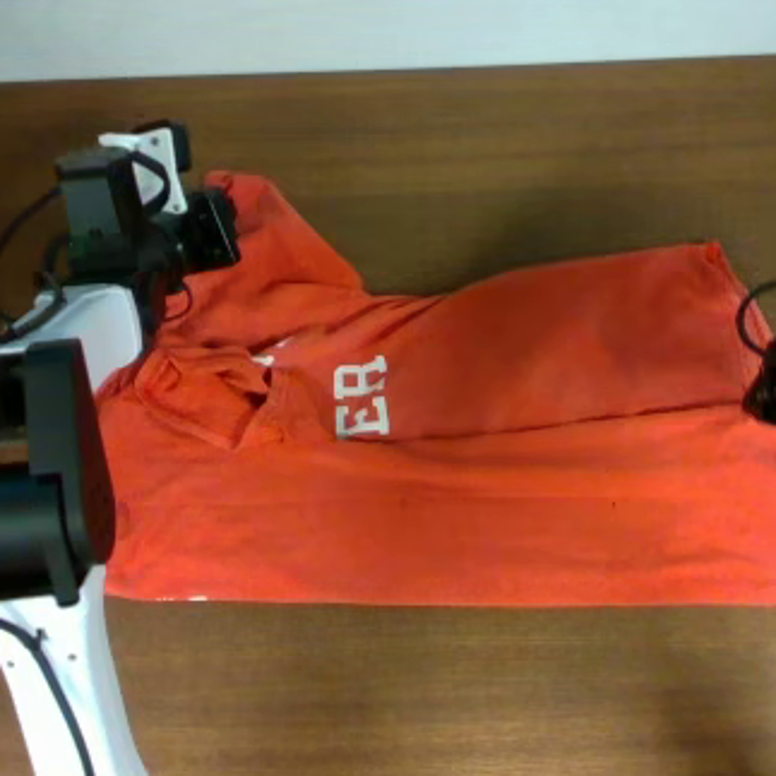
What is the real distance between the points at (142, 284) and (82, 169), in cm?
9.4
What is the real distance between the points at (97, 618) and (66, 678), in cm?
4.0
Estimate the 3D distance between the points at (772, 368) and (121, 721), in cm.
50.6
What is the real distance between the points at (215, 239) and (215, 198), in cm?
3.6
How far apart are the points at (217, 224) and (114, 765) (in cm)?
45.6
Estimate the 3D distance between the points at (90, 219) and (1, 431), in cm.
24.8
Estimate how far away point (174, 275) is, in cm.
90.3
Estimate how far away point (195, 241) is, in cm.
92.4
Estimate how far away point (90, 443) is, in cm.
59.6
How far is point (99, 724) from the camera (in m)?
0.634
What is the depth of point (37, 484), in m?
0.578
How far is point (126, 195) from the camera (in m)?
0.833
